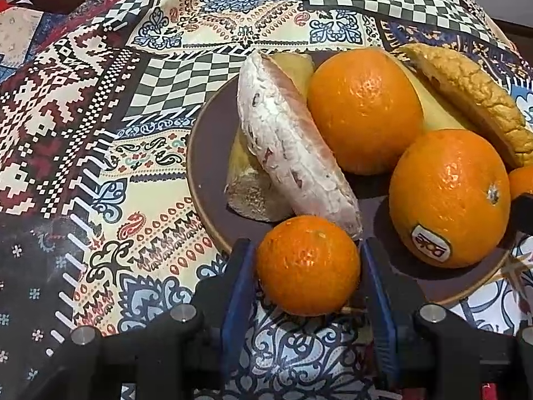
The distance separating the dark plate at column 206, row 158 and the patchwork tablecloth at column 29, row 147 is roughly 0.114m.
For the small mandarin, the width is 0.036m.
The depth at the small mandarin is 0.106m.
